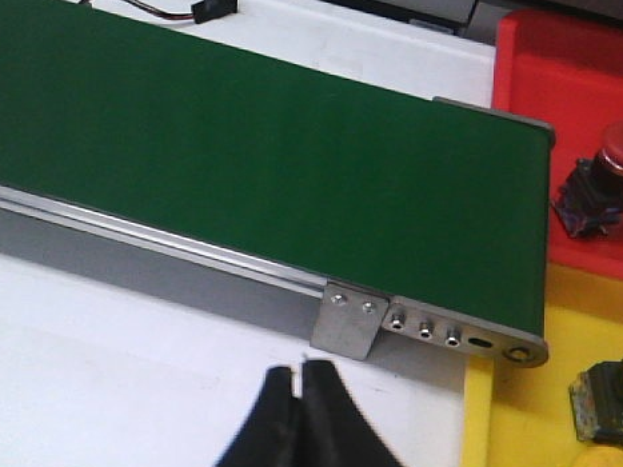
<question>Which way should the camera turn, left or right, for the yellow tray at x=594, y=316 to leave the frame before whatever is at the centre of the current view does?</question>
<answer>left</answer>
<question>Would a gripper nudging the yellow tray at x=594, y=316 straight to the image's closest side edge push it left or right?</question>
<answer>right</answer>
